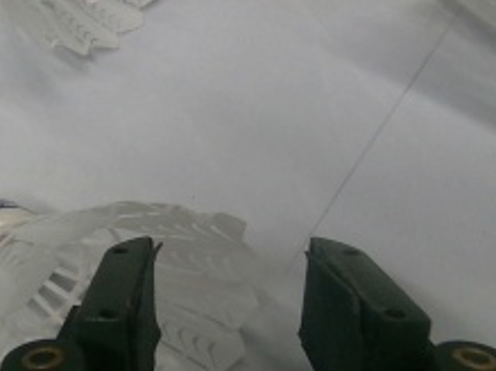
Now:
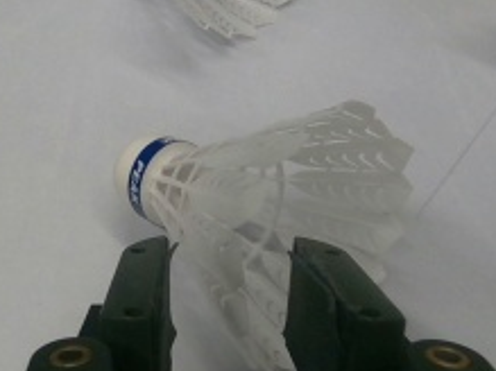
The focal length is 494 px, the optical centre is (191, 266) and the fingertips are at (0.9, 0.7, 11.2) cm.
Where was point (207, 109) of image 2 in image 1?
[62, 143]
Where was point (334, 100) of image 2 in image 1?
[201, 124]
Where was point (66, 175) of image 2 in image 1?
out of view
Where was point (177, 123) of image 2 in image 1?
[29, 162]
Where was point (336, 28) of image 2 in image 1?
[207, 31]
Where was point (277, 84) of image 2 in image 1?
[140, 107]
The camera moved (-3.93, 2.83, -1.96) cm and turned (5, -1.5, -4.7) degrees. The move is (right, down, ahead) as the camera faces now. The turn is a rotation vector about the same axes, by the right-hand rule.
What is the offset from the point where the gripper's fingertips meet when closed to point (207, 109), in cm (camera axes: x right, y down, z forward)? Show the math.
In image 1: (62, 143)
Lens distortion: small
With the camera's turn undone = (62, 143) rotated by (-5, 1.5, 4.7) degrees = (86, 179)
Parallax in x = 86 - 207 = -121 px
Pixels from centre = 86 - 191 = -105 px
Depth = (focal length * move right - pixels from centre * move ahead) / parallax = (494 * (-3.93) - (-105) * (-1.96)) / (-121) = (-1941.42 - 205.8) / (-121) = -2147.22 / (-121) = 17.7 cm
Right of the camera = (x - centre x) * depth / focal length = (207 - 191) * 17.7 / 494 = 0.6 cm
Down from the camera = (y - centre y) * depth / focal length = (109 - 266) * 17.7 / 494 = -5.6 cm
Offset = (right, down, depth) - fingertips = (0.6, -5.6, 17.7) - (0.9, 0.7, 11.2) = (-0.3, -6.3, 6.5) cm
Would the fingertips close on that exact spot? no
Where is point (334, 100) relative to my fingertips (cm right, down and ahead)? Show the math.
In image 1: (201, 124)
Lens distortion: small
With the camera's turn undone = (201, 124) rotated by (-5, 1.5, 4.7) degrees = (223, 171)
Parallax in x = 223 - 334 = -111 px
Pixels from centre = 223 - 191 = 32 px
Depth = (focal length * move right - pixels from centre * move ahead) / parallax = (494 * (-3.93) - 32 * (-1.96)) / (-111) = (-1941.42 - (-62.72)) / (-111) = -1878.7 / (-111) = 16.9 cm
Right of the camera = (x - centre x) * depth / focal length = (334 - 191) * 16.9 / 494 = 4.9 cm
Down from the camera = (y - centre y) * depth / focal length = (100 - 266) * 16.9 / 494 = -5.7 cm
Offset = (right, down, depth) - fingertips = (4.9, -5.7, 16.9) - (0.9, 0.7, 11.2) = (4.0, -6.4, 5.7) cm
Would the fingertips close on that exact spot? no
